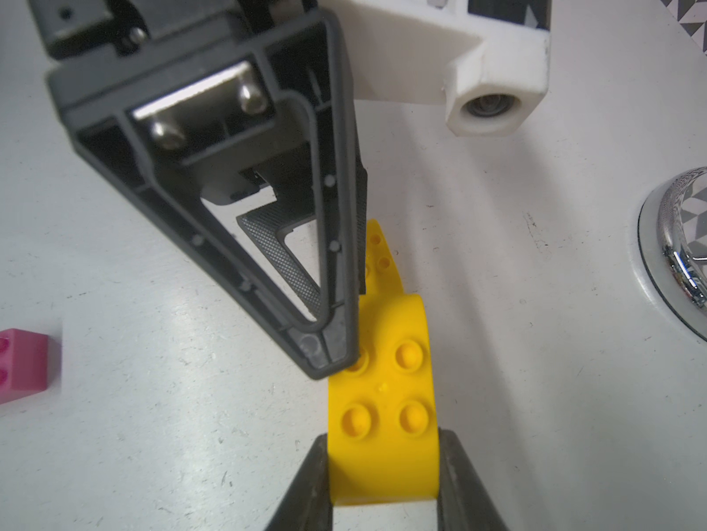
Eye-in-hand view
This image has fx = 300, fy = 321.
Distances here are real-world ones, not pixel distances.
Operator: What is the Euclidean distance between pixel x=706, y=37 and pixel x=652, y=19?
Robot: 0.059 metres.
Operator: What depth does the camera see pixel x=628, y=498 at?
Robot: 0.169 metres.
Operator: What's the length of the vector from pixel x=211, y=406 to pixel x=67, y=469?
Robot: 0.076 metres.
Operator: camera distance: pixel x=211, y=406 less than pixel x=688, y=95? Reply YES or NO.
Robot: YES.
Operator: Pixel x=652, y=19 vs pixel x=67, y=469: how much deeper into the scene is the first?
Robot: 0.207 metres.
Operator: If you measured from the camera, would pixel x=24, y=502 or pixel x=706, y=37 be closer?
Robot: Pixel x=24, y=502.
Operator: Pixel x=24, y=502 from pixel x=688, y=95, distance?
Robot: 0.623 metres.
